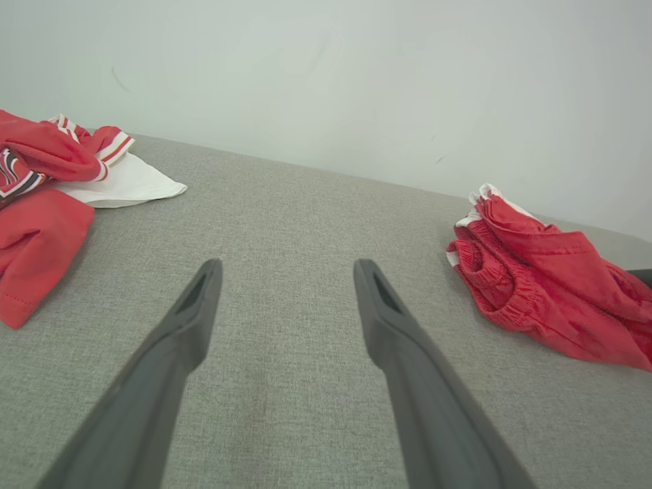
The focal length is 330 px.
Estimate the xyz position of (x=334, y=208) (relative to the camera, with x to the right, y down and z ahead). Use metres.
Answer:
(0.009, -0.038, 0.353)

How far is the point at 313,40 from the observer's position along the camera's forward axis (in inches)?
18.93

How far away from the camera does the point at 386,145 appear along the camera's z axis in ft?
1.96

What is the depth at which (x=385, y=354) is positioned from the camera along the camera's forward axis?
81mm

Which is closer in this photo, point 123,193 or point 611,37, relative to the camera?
point 123,193

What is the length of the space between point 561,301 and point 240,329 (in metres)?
0.23

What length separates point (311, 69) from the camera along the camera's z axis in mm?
504

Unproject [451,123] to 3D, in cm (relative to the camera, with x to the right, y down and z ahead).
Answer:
(21.3, -20.7, 59.0)

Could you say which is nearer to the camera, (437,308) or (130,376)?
(130,376)

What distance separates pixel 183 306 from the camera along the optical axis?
83 mm

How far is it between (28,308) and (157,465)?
0.17 meters

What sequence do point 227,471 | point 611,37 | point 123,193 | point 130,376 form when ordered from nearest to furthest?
point 130,376 < point 227,471 < point 123,193 < point 611,37

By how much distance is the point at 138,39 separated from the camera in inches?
17.43

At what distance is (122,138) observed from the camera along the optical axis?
320 mm

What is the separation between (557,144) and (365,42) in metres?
0.41

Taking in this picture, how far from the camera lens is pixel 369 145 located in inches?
23.36

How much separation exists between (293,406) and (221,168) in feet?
0.88

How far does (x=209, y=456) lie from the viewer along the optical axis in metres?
0.16

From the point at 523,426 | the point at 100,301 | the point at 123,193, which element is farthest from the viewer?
the point at 123,193

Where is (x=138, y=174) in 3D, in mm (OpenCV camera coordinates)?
(-180, -68, 301)

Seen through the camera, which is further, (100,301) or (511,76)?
(511,76)

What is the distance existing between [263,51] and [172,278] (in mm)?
405

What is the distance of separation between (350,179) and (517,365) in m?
0.27
